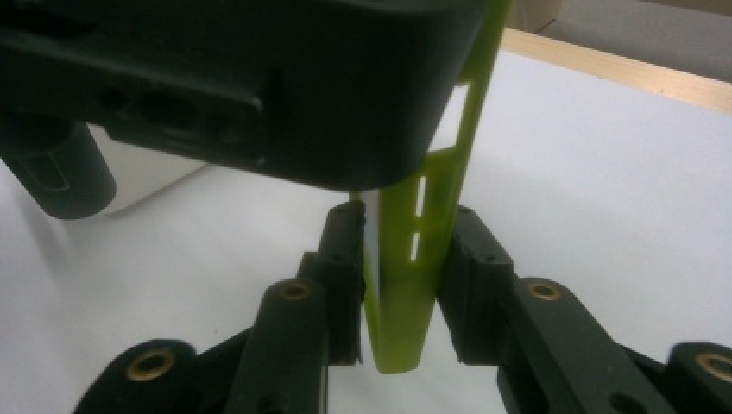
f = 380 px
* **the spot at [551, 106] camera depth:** 0.305m
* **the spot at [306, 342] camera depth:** 0.068m
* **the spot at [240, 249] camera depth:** 0.229m
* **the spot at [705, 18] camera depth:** 1.756m
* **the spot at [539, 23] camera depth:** 1.812m
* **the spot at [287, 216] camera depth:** 0.244m
